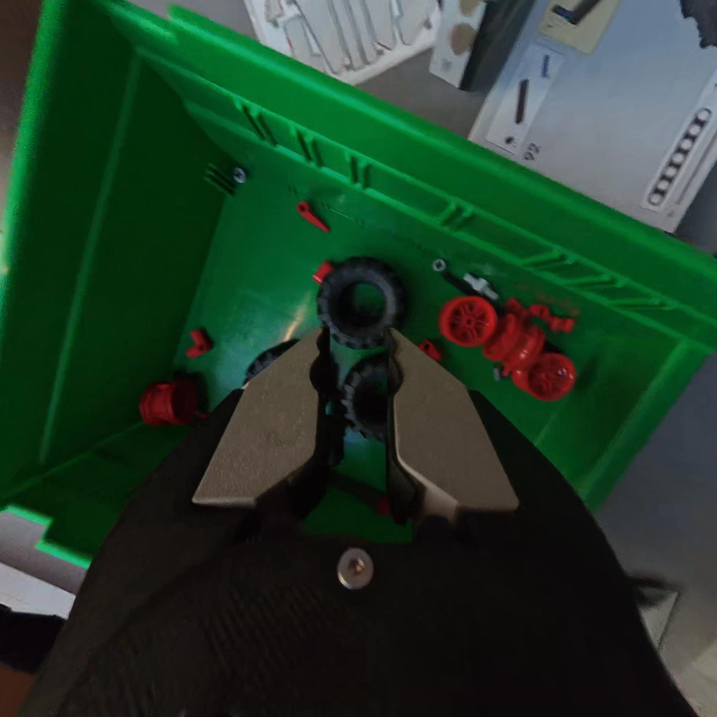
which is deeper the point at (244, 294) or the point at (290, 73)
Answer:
the point at (244, 294)
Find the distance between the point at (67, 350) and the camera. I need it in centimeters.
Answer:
14.0 cm
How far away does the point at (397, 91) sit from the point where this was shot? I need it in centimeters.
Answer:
18.1 cm
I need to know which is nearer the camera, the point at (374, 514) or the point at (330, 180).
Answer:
the point at (330, 180)
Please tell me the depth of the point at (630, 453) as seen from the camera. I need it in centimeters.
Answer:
16.4 cm
